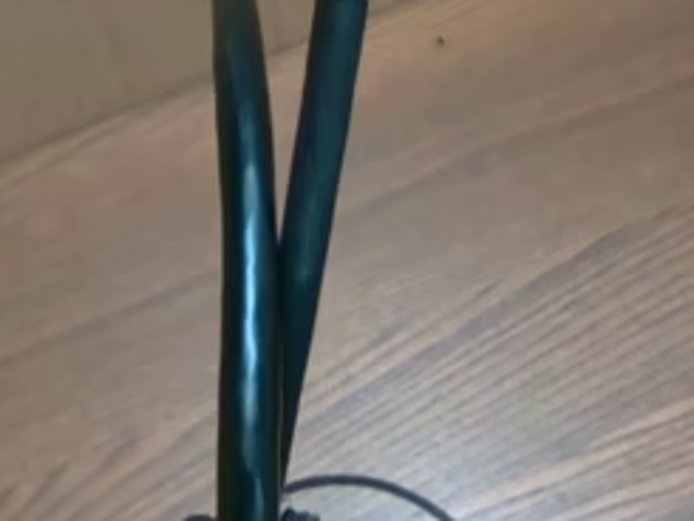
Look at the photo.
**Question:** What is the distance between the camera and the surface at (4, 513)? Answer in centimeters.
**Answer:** around 55.5 cm

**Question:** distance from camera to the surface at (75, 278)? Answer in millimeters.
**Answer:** around 637 mm

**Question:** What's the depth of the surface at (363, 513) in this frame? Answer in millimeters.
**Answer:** around 549 mm

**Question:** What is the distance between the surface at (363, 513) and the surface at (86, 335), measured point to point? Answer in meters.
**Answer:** around 0.220 m

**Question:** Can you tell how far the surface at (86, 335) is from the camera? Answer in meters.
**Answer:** around 0.614 m

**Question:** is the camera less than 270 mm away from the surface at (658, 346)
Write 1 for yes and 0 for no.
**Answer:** 0

